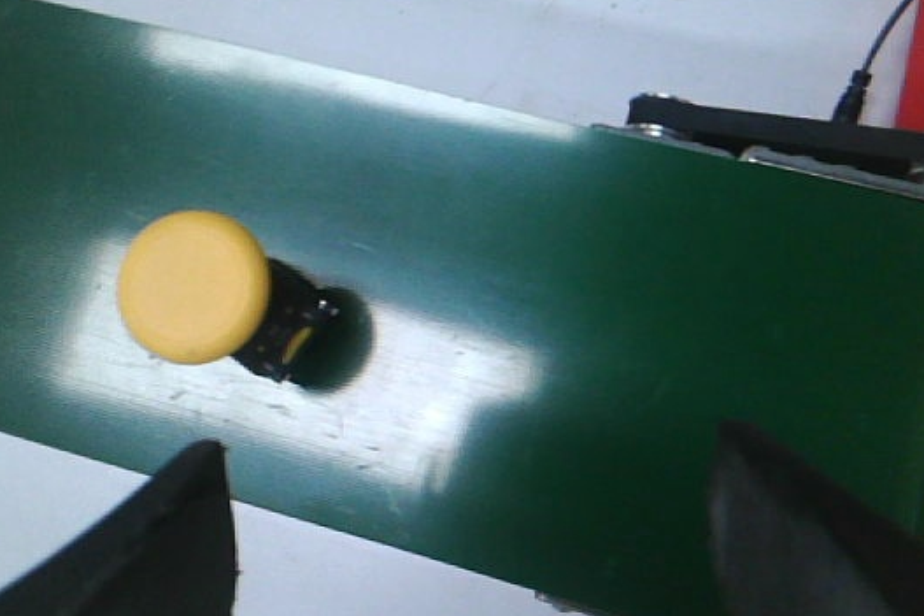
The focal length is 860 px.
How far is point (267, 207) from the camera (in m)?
0.288
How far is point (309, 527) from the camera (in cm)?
34.0
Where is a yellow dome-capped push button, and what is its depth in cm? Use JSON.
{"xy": [193, 281], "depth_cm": 15.7}
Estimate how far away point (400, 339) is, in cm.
27.6
